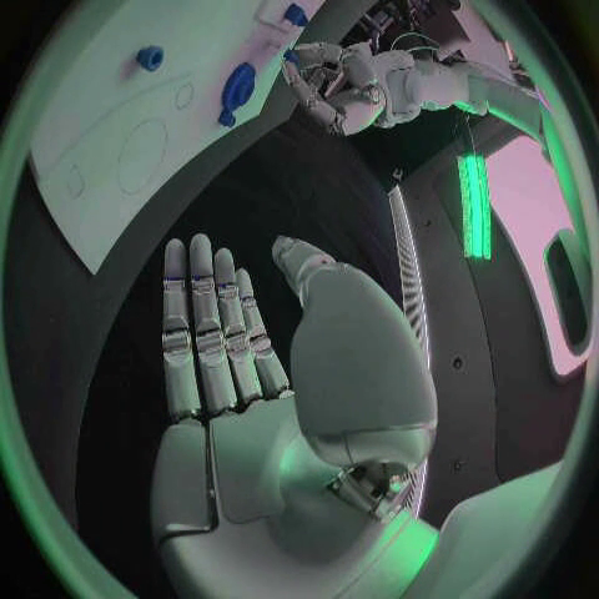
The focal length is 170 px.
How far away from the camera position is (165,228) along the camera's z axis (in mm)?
220

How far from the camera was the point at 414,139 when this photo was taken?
1.755 meters

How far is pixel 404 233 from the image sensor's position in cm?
207.6

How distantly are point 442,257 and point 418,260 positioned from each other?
323mm

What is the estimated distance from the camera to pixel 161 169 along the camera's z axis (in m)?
0.134

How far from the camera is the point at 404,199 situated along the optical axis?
2219 mm

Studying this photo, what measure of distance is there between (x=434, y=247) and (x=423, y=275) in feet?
1.054

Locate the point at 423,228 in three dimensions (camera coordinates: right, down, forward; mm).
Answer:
(1693, -740, 1797)

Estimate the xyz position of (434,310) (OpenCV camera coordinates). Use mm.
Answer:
(1469, 103, 1433)

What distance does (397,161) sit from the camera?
6.991 ft

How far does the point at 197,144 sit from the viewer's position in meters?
0.171

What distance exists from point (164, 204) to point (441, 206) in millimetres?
2656

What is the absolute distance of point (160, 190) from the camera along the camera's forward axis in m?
0.154

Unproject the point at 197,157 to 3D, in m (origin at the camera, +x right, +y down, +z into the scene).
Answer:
(-0.152, -0.173, 0.197)

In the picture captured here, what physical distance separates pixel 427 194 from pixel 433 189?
11.6 cm

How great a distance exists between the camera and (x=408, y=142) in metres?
1.837

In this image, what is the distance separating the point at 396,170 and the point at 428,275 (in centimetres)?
167.4

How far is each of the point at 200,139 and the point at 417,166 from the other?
129.37 inches
